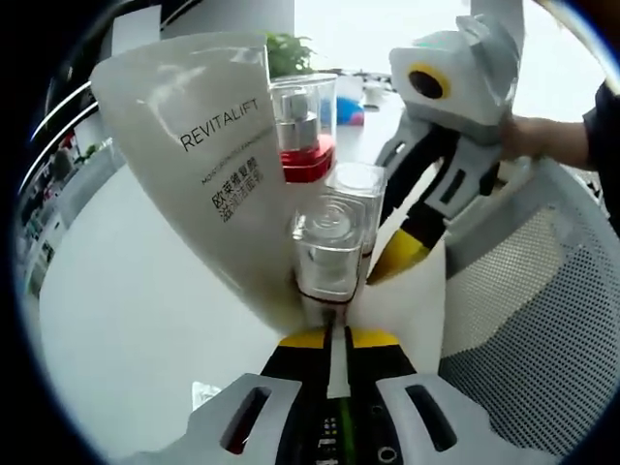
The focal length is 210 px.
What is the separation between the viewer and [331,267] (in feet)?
0.246

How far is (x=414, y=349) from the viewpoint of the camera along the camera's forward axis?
0.144 meters

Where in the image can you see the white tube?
[218,165]

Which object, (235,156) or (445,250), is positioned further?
(445,250)

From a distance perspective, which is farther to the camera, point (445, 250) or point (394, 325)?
point (445, 250)

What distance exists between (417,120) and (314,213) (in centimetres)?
12.4

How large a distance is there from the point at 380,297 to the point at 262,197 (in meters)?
0.149

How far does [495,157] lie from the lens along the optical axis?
90 millimetres

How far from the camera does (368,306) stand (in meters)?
0.173

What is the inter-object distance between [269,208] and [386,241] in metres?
0.174

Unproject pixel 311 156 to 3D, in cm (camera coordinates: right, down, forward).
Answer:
(-0.9, -3.8, 8.9)

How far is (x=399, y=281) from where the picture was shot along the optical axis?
0.620 ft

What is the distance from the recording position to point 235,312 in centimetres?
16.7

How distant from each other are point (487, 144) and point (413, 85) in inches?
2.37

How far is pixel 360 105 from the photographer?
1.536 ft

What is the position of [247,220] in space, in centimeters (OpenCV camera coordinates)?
(-2.6, -0.6, 6.1)

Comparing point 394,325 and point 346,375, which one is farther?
point 394,325

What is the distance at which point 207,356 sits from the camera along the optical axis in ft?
0.446
